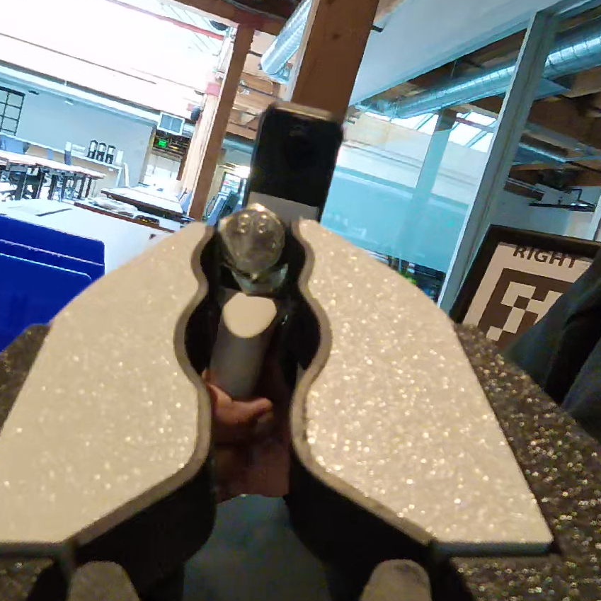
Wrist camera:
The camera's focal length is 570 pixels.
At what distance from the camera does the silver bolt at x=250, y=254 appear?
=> 12.7 cm
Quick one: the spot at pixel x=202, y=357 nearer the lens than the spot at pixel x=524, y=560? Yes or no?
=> no
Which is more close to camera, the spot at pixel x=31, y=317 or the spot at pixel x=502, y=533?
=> the spot at pixel x=502, y=533
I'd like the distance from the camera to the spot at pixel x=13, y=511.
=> 6.5 cm
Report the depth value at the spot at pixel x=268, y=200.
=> 31.0 cm
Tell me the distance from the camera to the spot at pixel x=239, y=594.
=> 28.0 cm
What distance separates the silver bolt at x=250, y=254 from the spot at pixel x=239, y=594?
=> 21.7 cm
